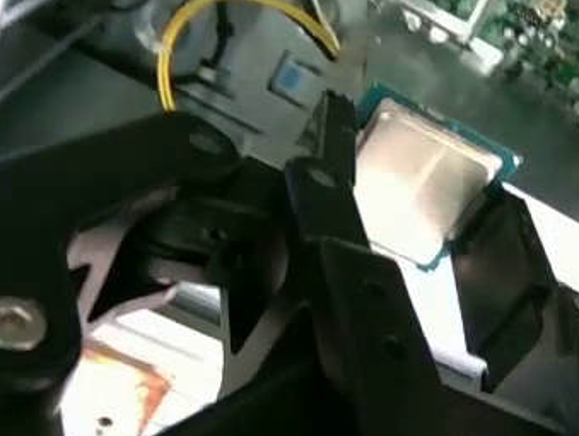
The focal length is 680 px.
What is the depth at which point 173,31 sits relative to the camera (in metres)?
0.29

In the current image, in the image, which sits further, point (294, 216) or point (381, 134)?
point (381, 134)

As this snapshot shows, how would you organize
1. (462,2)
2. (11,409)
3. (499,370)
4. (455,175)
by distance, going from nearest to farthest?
(11,409) → (499,370) → (455,175) → (462,2)

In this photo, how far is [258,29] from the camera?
357 mm

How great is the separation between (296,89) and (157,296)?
0.28m

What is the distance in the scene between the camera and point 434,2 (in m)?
0.33

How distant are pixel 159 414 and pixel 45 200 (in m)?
0.45

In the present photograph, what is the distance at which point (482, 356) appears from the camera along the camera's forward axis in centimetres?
13.3

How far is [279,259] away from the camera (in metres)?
0.11

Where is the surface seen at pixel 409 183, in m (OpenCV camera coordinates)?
(0.027, -0.008, 0.151)

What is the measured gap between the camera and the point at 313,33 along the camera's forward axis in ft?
1.07

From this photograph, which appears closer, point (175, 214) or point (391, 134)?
point (175, 214)

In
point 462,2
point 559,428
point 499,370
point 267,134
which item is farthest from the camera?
point 267,134

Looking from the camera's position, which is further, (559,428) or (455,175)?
(455,175)

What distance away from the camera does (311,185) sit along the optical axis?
112 mm

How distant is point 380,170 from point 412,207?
0.041ft

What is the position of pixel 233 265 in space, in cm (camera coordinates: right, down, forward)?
(-0.9, 0.8, 11.2)

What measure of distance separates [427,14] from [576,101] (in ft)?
0.31

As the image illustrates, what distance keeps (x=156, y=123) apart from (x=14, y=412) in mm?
55

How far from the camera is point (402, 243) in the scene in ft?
0.52

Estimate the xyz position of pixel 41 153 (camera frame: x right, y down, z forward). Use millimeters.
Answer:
(-33, -9, 94)

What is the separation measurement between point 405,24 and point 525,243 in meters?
0.19

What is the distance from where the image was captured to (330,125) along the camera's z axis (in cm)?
13.9
